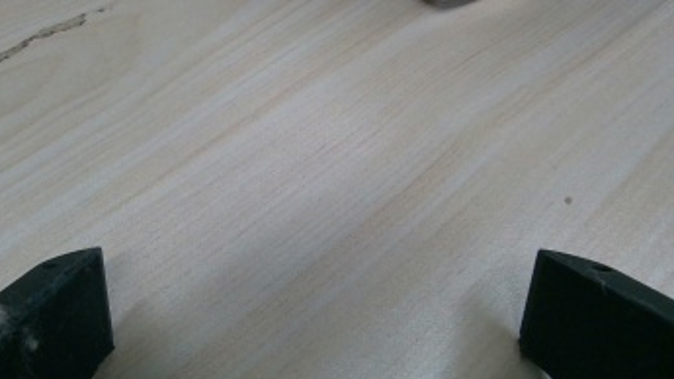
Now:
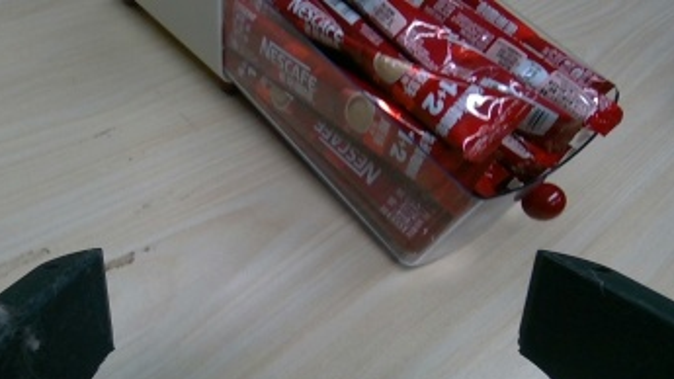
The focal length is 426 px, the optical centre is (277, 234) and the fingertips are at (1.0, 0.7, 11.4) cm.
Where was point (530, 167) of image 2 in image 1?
out of view
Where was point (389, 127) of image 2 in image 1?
out of view
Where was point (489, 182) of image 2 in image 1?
out of view
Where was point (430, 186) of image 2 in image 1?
out of view
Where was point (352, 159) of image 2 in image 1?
out of view
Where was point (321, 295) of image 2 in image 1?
[331, 41]
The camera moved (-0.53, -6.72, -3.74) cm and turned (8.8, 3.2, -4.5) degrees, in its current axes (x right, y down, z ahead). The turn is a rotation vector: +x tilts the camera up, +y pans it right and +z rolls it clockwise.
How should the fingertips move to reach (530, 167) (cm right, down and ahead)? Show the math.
Match in image 1: out of view, so can't triangulate
Estimated depth ~ 17.0 cm
Right of the camera = (x - centre x) * depth / focal length = (530 - 277) * 17.0 / 426 = 10.1 cm
Down from the camera = (y - centre y) * depth / focal length = (167 - 234) * 17.0 / 426 = -2.7 cm
From the fingertips = (right, down, depth) - fingertips = (10.1, -2.7, 17.0) - (1.0, 0.7, 11.4) = (9.1, -3.4, 5.6) cm
Would the fingertips close on that exact spot? no
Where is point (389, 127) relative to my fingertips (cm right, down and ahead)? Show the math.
Match in image 1: out of view, so can't triangulate
Estimated depth ~ 16.3 cm
Right of the camera = (x - centre x) * depth / focal length = (389 - 277) * 16.3 / 426 = 4.3 cm
Down from the camera = (y - centre y) * depth / focal length = (127 - 234) * 16.3 / 426 = -4.1 cm
From the fingertips = (right, down, depth) - fingertips = (4.3, -4.1, 16.3) - (1.0, 0.7, 11.4) = (3.3, -4.8, 4.9) cm
Would the fingertips close on that exact spot? no
